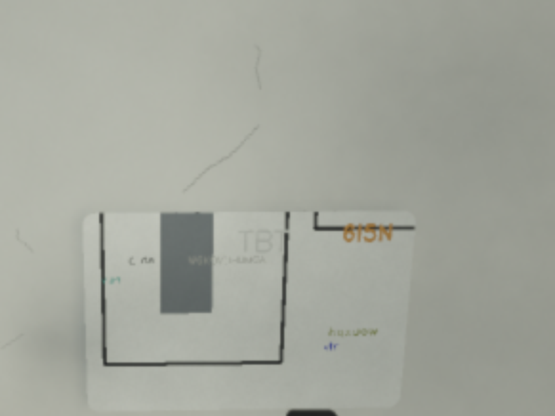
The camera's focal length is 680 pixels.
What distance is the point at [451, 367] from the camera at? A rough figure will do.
20 centimeters.

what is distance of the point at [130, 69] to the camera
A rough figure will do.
17 centimeters.

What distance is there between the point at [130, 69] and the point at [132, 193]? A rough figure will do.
3 centimeters.

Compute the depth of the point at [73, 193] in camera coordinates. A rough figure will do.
17 centimeters.

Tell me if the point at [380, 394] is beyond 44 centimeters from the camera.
No.

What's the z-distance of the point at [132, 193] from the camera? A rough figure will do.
17 centimeters.

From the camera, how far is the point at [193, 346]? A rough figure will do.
18 centimeters.

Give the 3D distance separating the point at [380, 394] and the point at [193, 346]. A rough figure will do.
5 centimeters.

